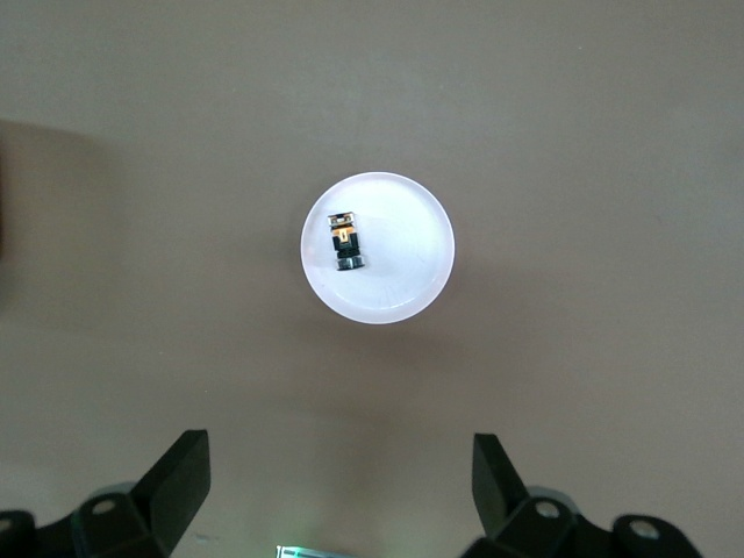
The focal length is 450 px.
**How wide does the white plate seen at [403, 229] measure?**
Looks like 185 millimeters.

